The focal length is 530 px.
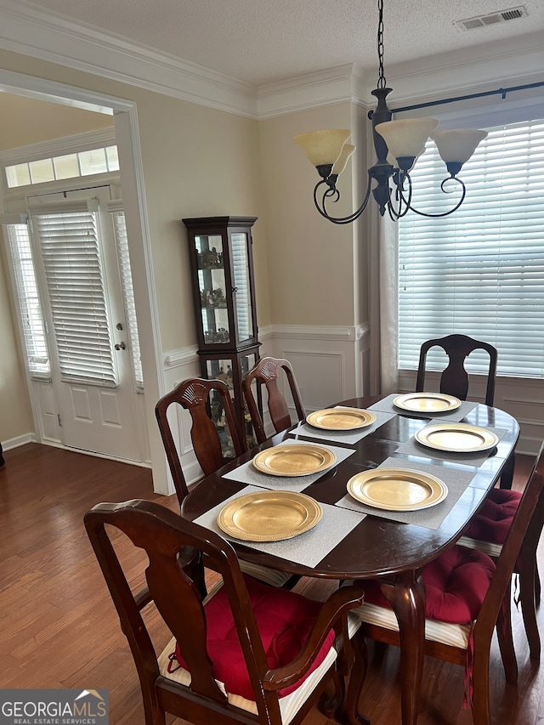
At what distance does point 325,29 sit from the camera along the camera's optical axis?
9.56 ft

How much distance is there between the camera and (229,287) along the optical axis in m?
3.51

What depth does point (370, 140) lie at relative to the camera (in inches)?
154

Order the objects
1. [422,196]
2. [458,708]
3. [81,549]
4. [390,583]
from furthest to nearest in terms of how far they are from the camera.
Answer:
[422,196] > [81,549] > [458,708] > [390,583]

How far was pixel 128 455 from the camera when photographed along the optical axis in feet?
13.5

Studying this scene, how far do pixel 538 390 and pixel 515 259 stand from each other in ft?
3.01

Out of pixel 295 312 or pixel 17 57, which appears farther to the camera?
pixel 295 312

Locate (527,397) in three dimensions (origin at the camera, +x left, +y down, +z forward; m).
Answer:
(-1.79, 0.24, 3.69)

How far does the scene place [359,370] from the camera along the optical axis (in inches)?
161

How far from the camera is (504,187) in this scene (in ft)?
11.7

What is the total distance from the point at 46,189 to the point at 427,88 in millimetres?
2878

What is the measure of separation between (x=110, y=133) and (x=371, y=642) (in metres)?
3.42

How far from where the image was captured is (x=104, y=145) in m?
3.66

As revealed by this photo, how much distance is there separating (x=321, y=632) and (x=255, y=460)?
0.80 meters

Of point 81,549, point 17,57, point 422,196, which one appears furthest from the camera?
point 422,196

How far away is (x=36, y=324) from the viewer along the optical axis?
4441mm

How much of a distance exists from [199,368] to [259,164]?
1.70 m

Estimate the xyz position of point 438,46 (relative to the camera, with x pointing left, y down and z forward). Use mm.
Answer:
(-1043, -1986, 3303)

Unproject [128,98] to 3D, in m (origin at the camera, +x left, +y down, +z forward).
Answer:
(0.83, -1.52, 3.03)

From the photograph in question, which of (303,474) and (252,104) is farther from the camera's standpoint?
(252,104)

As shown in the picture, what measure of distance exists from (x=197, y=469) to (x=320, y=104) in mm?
2752

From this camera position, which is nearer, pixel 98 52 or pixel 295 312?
pixel 98 52

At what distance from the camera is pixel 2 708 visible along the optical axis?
189 cm
